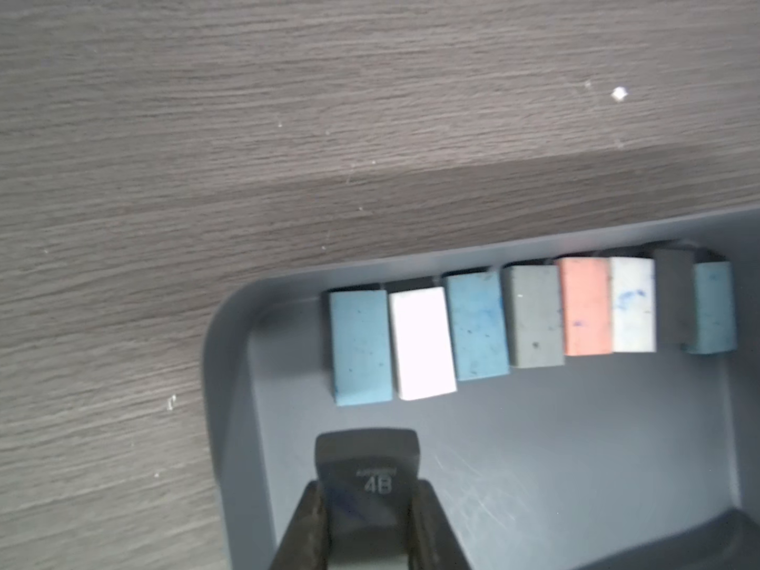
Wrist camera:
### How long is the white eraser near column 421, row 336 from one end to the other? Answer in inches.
1.7

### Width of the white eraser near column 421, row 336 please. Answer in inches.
1.0

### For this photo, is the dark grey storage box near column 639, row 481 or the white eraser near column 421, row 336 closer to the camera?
white eraser

